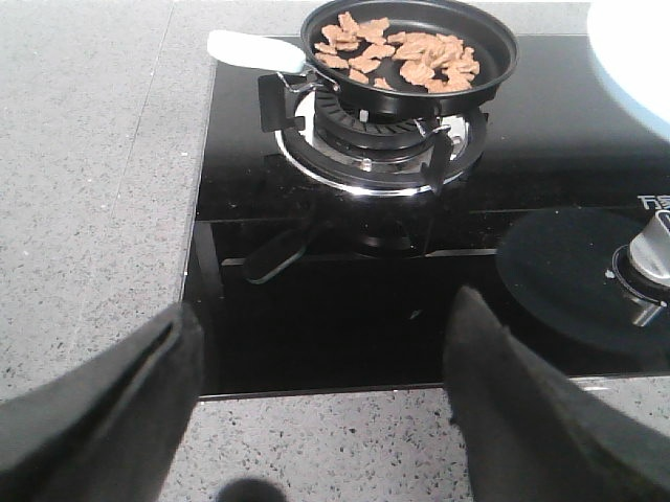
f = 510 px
Relative to the camera, the spot at pixel (x=67, y=56) sits at a depth of 0.52 m.
The straight-line distance between the spot at pixel (x=311, y=61) and the spot at pixel (x=90, y=401) is 0.32 m.
Measured from the camera, the farther of the spot at pixel (x=90, y=401) and the spot at pixel (x=311, y=61) is the spot at pixel (x=311, y=61).
